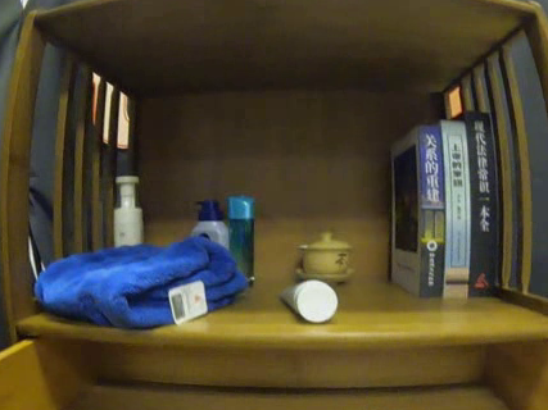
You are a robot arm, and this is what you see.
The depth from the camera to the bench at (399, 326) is 35.3 centimeters.
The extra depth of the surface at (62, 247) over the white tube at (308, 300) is 8.0 centimeters.
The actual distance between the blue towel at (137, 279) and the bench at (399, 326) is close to 23.5 centimeters.
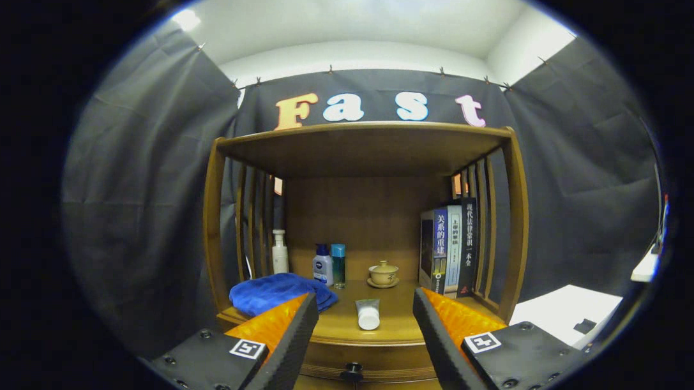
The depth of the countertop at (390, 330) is 29.1 centimeters.
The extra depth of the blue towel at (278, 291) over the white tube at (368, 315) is 5.3 centimeters.
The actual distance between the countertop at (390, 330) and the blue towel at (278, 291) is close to 23.1 centimeters.
